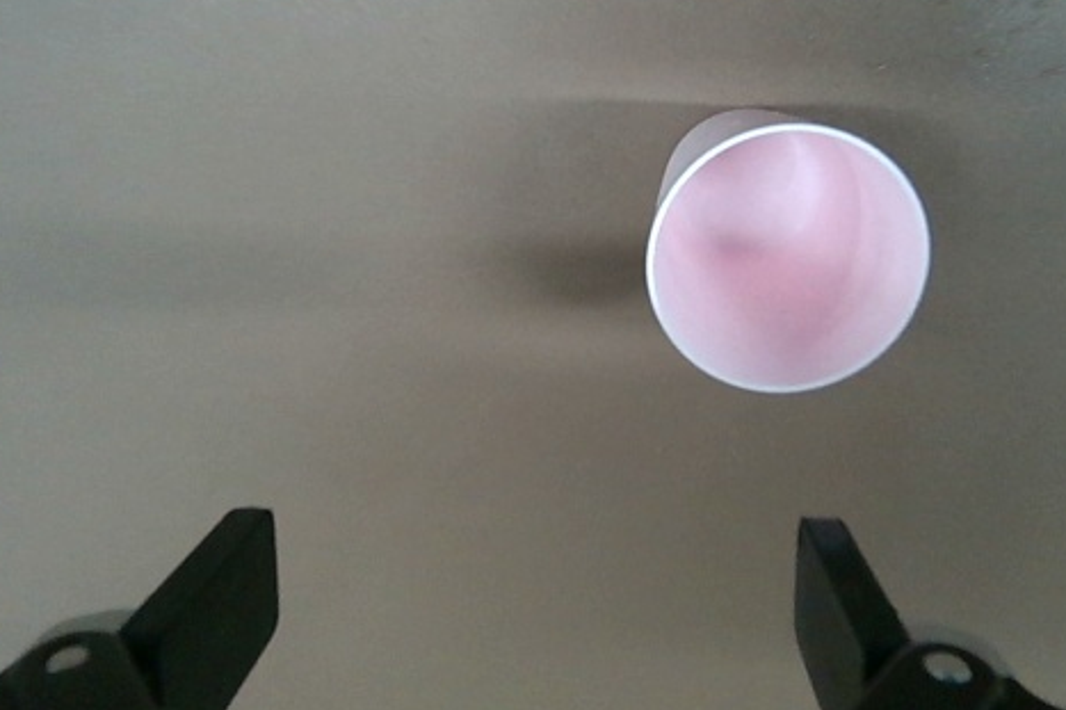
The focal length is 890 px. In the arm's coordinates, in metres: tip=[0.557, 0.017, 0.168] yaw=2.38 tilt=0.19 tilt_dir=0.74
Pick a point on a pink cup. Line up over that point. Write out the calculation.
Pink cup: at (788, 254)
Spot straight below the gripper: (571, 272)
Gap right in the image ≈ 0.078 m
Gap up in the image ≈ 0.008 m
Image right, in the arm's axes = (cos(yaw), sin(yaw)) = (cos(2.38), sin(2.38)) = (-0.724, 0.690)
Image up, in the arm's axes = (-sin(yaw), cos(yaw)) = (-0.690, -0.724)
Move = gap right * image right + gap up * image up = 0.078 * (-0.724, 0.690) + 0.008 * (-0.690, -0.724) = (-0.062, 0.048) m
Target = tip + move = (0.557, 0.017) + (-0.062, 0.048) = (0.495, 0.065) m
Distance to move = sqrt((-0.062)^2 + 0.048^2) = 0.078 m
Lined up already (within 0.02 m)? 0.078 >= 0.02, so no
